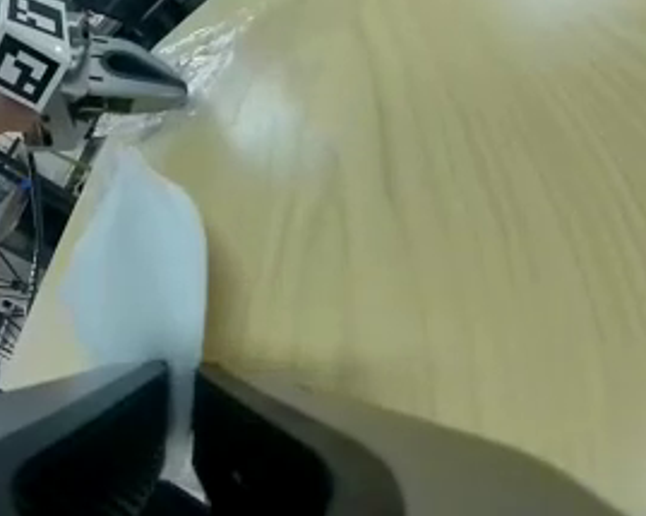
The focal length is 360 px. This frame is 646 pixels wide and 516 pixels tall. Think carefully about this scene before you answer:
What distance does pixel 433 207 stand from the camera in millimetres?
152

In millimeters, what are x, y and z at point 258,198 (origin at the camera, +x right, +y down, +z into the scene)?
(-37, -34, 208)

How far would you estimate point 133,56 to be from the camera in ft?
0.909

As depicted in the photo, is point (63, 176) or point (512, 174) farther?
point (63, 176)

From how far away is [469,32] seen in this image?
0.174 metres

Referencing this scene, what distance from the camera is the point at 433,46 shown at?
18.4 cm

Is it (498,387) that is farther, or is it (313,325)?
(313,325)

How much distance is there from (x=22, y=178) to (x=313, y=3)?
1892 millimetres

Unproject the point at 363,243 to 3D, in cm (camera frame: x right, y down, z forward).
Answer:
(1.7, -0.6, 16.1)

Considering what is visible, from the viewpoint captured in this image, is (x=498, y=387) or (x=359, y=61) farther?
(x=359, y=61)

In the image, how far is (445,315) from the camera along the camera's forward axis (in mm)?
133

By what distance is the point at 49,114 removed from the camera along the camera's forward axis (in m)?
0.240

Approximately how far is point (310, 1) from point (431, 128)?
0.204 meters

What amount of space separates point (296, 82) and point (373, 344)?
18.2 centimetres

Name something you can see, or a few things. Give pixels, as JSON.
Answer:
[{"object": "white fabric", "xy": [140, 262]}]

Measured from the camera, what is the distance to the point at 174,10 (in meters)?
1.469

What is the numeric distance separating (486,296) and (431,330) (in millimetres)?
21

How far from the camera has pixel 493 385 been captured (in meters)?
0.117
